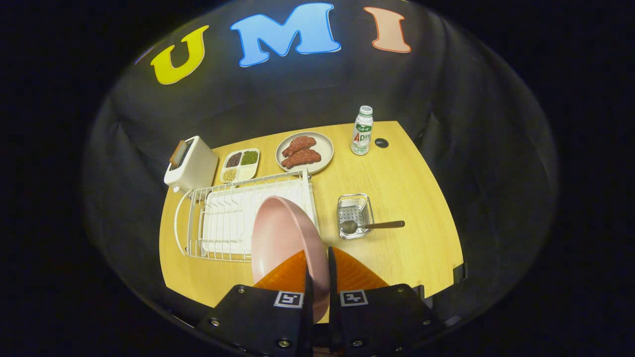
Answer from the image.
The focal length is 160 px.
the wooden table located at 407,198 distance to camera: 0.419 m
the small bottle located at 362,130 camera distance: 0.414 m
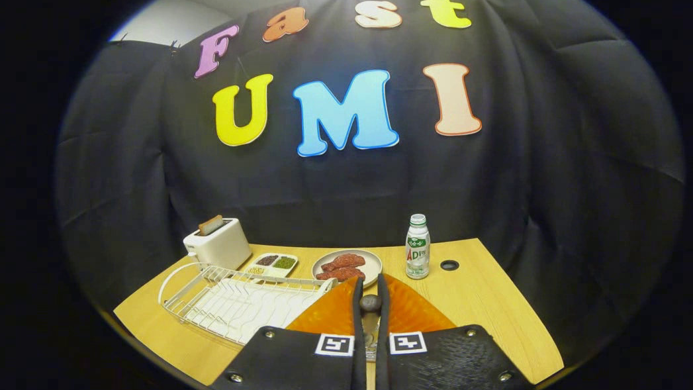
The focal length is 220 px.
the surface at 334,149 distance to camera: 0.658 m
the black cloth wall located at 537,163 camera distance: 0.489 m
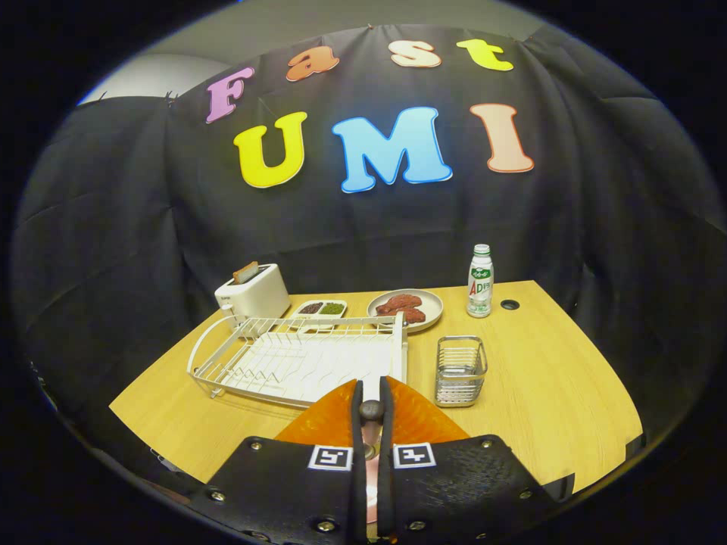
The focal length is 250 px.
the white toaster located at 252,291 distance to camera: 0.576 m
the small bottle located at 480,281 camera distance: 0.501 m
